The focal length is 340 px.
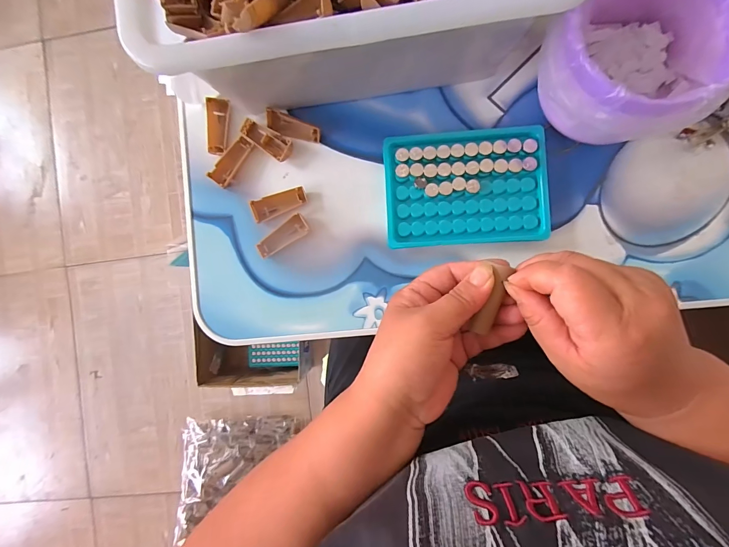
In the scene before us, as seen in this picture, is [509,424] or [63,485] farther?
[63,485]

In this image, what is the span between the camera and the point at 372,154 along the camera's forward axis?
313 millimetres

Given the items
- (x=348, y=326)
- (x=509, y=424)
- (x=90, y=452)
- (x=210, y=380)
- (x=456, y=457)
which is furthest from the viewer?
(x=90, y=452)

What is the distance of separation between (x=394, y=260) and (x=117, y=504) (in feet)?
3.496

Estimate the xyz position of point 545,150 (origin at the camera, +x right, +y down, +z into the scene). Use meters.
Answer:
(0.149, -0.102, 0.284)

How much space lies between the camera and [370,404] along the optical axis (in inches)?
8.36

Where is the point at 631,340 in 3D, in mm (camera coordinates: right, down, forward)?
(133, 33, 171)

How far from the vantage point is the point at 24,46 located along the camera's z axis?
0.987 metres

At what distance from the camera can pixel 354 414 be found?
0.708 feet

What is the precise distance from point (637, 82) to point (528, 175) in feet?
0.325

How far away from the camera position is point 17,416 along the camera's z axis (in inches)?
37.10

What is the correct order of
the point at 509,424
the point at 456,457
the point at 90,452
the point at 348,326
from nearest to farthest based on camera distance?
the point at 456,457
the point at 509,424
the point at 348,326
the point at 90,452

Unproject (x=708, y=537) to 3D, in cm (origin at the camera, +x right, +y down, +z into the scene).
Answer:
(15.5, 11.9, 15.5)

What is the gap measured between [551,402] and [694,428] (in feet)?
0.264

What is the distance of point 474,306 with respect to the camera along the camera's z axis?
22.1cm

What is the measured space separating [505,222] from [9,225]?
1.242m

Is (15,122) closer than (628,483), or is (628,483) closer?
(628,483)

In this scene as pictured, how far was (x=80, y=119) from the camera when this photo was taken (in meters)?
0.923

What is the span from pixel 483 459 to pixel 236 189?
29.0 centimetres

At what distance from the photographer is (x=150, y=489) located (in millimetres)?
871

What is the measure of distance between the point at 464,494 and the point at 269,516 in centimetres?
12.3

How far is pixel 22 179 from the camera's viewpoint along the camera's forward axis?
3.050ft

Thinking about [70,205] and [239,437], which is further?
[70,205]
